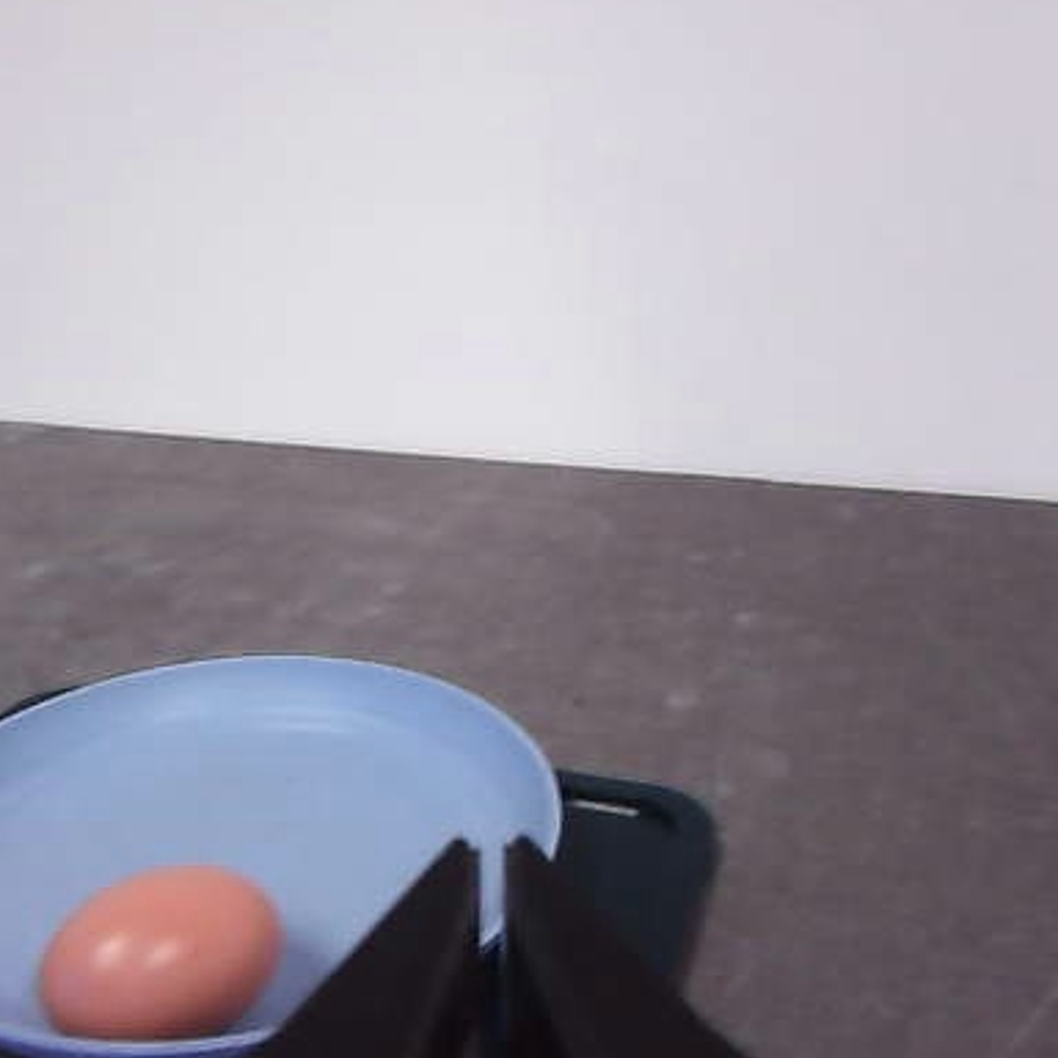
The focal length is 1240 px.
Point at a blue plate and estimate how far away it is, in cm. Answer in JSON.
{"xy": [307, 772], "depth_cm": 42.5}
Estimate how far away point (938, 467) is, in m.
0.710
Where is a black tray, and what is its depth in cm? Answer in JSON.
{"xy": [637, 841], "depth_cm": 39.9}
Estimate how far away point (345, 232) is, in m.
0.750
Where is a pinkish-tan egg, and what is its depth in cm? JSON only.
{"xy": [166, 951], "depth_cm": 29.6}
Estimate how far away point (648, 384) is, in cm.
73.5
